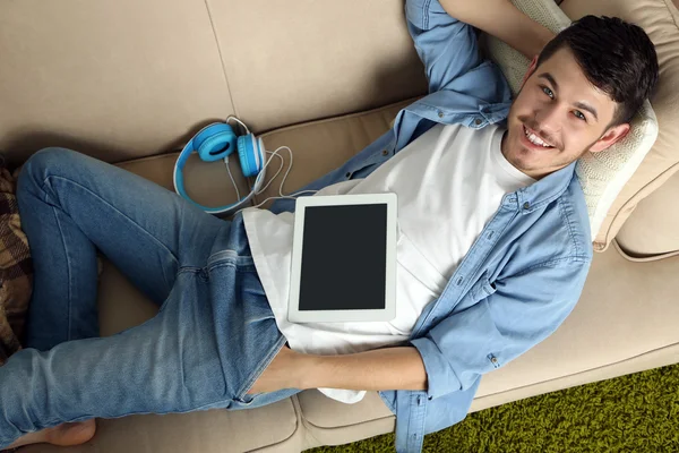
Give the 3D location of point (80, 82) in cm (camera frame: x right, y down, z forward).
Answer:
(-60, -34, 140)

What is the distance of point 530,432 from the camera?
1.62m

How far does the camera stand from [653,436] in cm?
161

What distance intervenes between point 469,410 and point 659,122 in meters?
0.72

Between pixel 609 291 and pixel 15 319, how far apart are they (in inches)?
52.2

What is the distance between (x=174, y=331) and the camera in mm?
1182

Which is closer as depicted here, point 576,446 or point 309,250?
point 309,250

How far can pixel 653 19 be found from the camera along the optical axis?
1222mm

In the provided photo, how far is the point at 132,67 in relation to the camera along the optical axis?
1.40m

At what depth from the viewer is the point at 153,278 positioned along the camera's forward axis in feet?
4.40

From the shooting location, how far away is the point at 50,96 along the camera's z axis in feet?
4.61

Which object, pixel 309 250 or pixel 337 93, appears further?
pixel 337 93

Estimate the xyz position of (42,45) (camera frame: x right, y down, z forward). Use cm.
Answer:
(-66, -40, 134)

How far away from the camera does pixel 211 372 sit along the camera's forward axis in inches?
45.3

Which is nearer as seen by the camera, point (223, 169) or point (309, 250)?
point (309, 250)

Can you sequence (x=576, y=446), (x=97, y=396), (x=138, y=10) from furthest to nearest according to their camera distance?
1. (x=576, y=446)
2. (x=138, y=10)
3. (x=97, y=396)

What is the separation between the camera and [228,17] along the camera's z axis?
1388mm

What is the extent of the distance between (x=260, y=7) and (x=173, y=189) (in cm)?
50

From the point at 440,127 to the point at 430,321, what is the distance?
0.45 m

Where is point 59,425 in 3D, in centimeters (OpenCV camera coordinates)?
(-56, 40, 120)

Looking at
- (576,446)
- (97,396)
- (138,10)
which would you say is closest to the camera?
(97,396)

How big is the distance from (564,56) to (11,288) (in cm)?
123

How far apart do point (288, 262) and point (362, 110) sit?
598 mm
